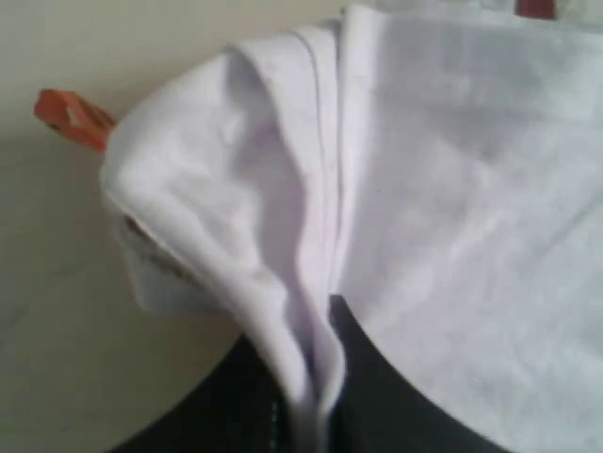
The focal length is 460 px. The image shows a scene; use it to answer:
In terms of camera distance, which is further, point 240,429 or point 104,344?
point 104,344

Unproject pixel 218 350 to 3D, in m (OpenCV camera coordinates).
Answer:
(-0.027, 0.047, 0.151)

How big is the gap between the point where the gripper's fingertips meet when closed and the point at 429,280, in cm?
6.4

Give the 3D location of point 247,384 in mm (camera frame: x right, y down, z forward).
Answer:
(-9, 29, 76)

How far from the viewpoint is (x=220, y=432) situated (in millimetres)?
62

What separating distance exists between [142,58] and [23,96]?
39 mm

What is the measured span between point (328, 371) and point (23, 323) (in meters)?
0.109

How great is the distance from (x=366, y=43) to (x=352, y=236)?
0.236 ft

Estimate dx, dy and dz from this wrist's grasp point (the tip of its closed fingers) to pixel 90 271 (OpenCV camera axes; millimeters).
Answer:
(-67, -11, 27)

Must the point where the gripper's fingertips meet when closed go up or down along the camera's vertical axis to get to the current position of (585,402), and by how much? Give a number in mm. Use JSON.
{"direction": "down", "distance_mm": 40}

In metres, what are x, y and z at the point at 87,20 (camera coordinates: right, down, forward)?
(-0.069, -0.060, 0.152)

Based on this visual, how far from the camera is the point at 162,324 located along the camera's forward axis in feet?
0.488

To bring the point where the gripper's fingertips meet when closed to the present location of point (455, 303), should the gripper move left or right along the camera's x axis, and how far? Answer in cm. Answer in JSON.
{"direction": "right", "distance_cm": 5.4}

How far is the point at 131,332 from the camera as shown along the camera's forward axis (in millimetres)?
147

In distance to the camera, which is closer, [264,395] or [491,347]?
[264,395]

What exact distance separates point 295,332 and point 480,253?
0.341 feet

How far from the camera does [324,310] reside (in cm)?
10.6

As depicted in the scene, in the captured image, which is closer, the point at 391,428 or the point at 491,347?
the point at 391,428

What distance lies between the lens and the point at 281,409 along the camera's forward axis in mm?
70

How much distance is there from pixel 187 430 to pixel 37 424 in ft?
0.357

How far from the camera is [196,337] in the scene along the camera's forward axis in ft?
0.493

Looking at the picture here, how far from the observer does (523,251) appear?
0.580 ft

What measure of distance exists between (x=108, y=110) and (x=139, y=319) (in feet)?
0.222

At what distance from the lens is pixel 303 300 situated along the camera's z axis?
107mm

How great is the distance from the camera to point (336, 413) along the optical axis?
0.068 m
